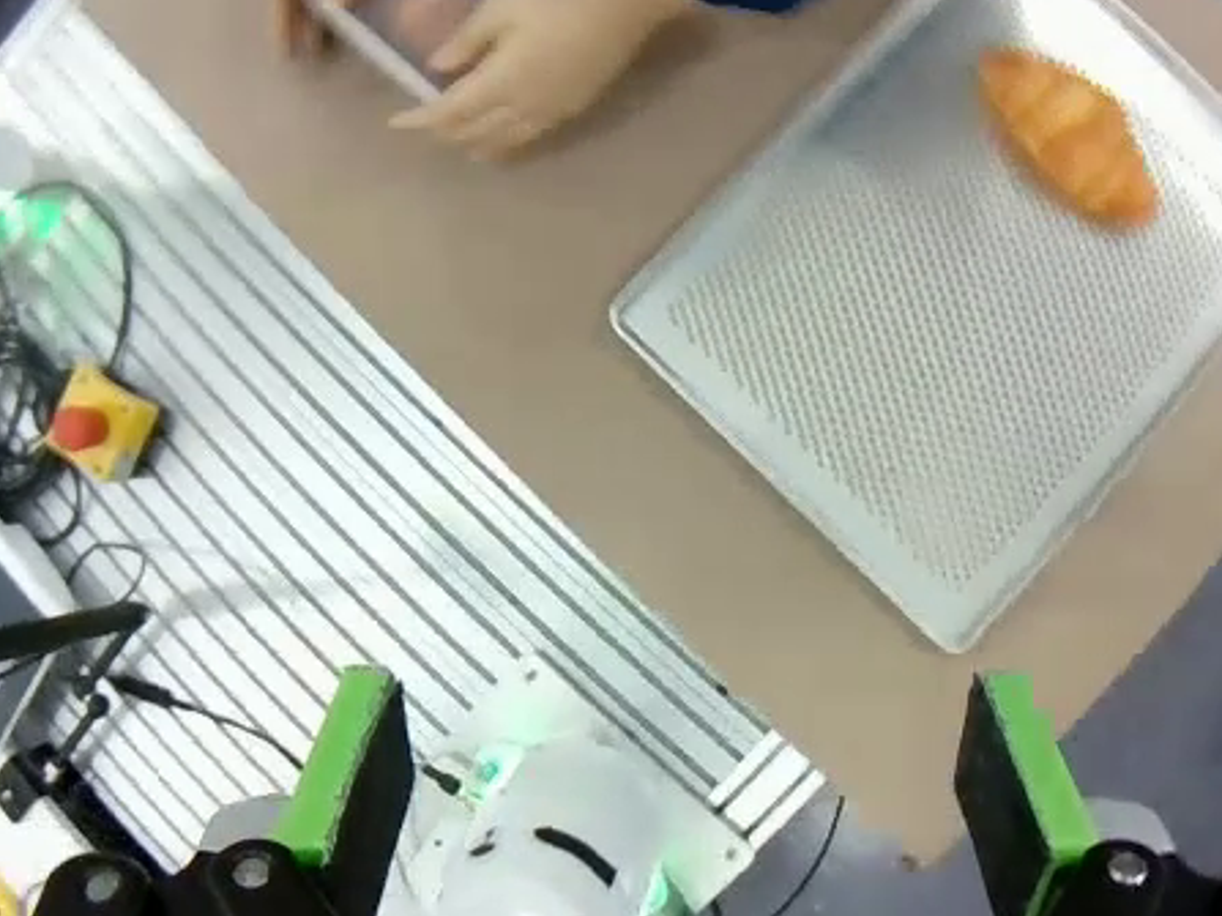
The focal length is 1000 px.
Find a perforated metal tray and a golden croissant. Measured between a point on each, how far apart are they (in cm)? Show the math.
Perforated metal tray: pixel (903, 365), depth ≈ 61.5 cm
Golden croissant: pixel (1073, 138), depth ≈ 57.2 cm
Gap across the image ≈ 17.4 cm
Depth gap = 61.5 - 57.2 = 4.3 cm
Distance = √(gap across the image² + depth gap²) = √(17.4² + 4.3²) = 17.9 cm
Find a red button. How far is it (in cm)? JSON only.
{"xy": [97, 427], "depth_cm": 70.5}
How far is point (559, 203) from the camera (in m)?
0.632
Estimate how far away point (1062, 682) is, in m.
0.601
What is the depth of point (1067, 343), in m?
0.611
